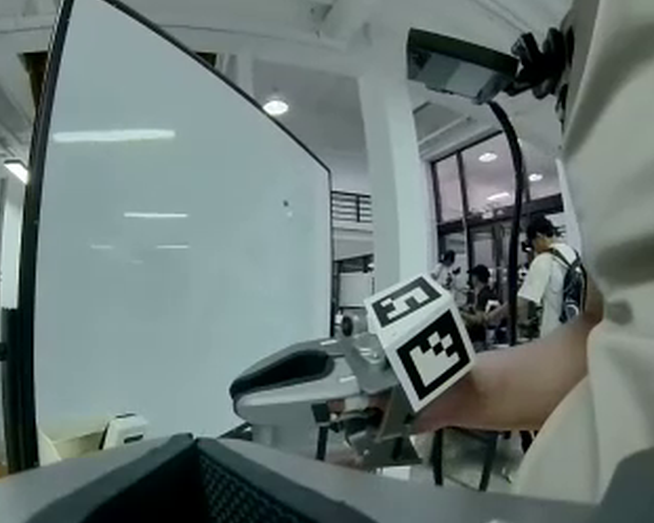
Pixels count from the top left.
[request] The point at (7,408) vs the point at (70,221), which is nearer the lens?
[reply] the point at (7,408)
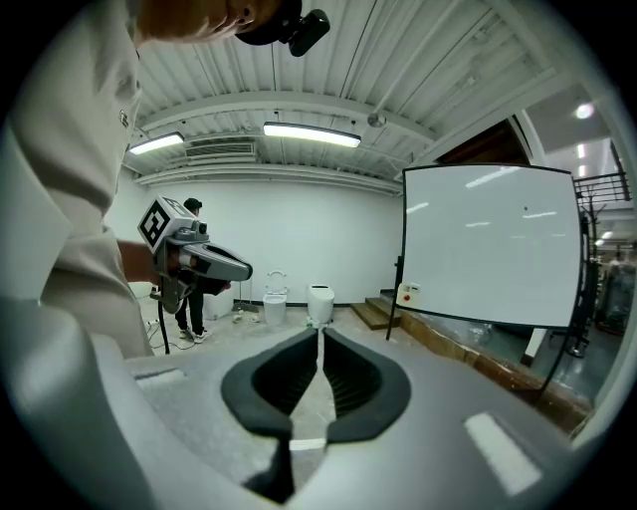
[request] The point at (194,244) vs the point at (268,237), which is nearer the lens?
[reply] the point at (194,244)
